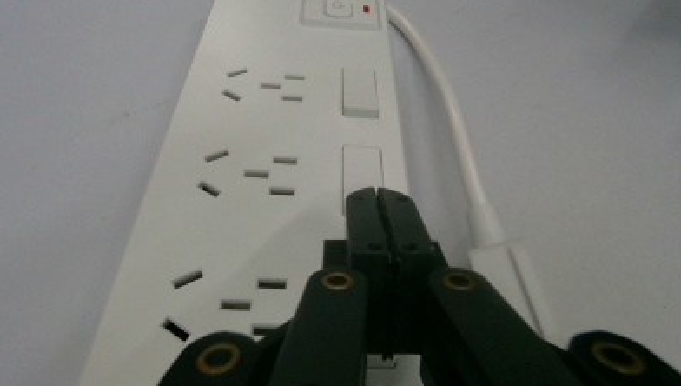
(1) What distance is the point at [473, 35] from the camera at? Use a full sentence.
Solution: The distance from the camera to the point at [473, 35] is 22.7 centimetres.
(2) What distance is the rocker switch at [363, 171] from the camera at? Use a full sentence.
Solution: The distance from the camera to the rocker switch at [363, 171] is 12.9 centimetres.
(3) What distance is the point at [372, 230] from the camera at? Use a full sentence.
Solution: The distance from the camera to the point at [372, 230] is 8.4 centimetres.
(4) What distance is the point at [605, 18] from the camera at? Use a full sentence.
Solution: The distance from the camera to the point at [605, 18] is 25.1 centimetres.
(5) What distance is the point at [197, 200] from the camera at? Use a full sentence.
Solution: The distance from the camera to the point at [197, 200] is 11.7 centimetres.
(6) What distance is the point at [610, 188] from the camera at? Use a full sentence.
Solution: The distance from the camera to the point at [610, 188] is 16.7 centimetres.
